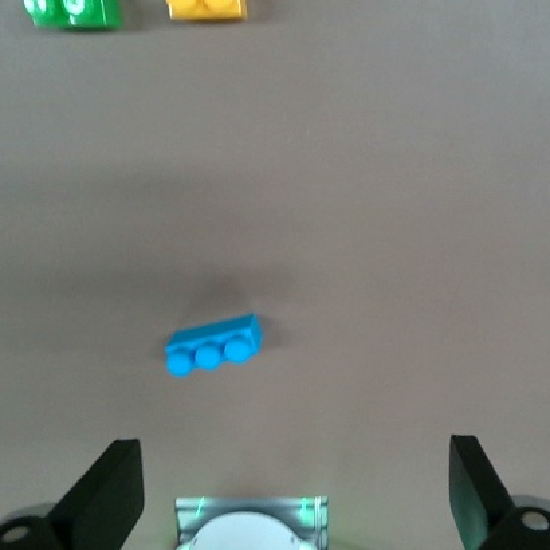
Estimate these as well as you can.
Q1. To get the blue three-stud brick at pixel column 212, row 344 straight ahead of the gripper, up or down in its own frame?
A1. down

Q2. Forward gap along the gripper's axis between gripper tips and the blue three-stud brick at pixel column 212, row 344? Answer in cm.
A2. 37.1 cm

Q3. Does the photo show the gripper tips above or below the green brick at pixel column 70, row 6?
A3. below

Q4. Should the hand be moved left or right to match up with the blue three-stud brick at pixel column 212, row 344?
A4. left

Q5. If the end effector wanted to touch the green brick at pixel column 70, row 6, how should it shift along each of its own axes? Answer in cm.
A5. 20.7 cm left, 24.1 cm up, 28.5 cm forward

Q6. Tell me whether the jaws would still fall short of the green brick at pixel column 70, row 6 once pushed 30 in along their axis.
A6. no

